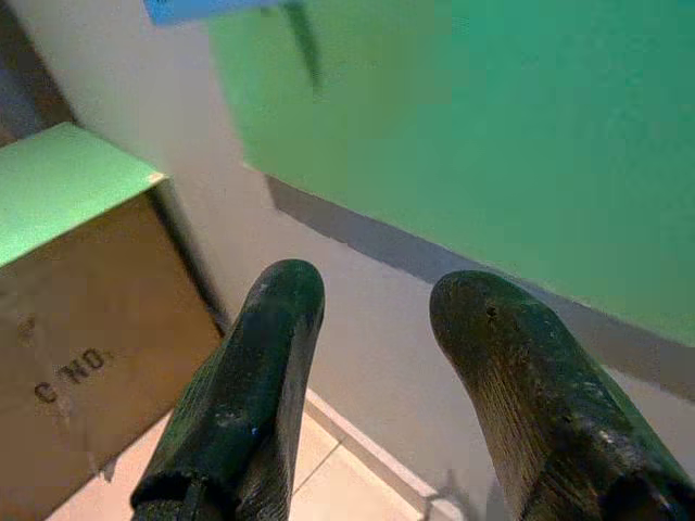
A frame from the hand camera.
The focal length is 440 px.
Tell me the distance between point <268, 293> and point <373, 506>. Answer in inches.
31in

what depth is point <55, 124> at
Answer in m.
0.96m

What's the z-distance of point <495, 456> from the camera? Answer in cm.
8cm

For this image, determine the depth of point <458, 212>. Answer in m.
0.26m

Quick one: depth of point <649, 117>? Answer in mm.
164mm

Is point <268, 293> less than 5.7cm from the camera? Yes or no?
no

